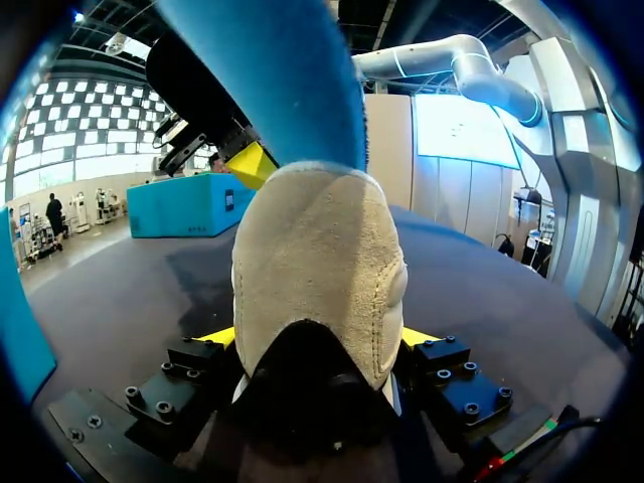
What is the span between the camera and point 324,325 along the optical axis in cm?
6.6

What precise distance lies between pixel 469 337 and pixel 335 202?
173 millimetres

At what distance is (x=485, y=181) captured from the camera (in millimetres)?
1900

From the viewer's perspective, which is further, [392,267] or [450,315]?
[450,315]

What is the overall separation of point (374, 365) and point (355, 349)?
11 millimetres

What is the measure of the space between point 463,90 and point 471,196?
88.65 inches

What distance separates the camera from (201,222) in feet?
1.373

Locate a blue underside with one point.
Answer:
(282, 82)

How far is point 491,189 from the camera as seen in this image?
6.236ft

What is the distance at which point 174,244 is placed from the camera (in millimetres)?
384

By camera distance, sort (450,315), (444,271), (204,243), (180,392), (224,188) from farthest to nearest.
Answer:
1. (224,188)
2. (204,243)
3. (444,271)
4. (450,315)
5. (180,392)

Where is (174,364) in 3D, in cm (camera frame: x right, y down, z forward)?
(-6.1, 4.9, 6.3)

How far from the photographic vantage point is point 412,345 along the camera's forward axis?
0.083 m

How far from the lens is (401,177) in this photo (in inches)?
80.86

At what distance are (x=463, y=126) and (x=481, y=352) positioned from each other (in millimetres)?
2054

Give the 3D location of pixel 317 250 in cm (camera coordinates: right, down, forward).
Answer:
(-0.1, 0.1, 6.6)

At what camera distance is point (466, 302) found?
0.633 ft

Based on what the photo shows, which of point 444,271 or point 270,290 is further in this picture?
point 444,271
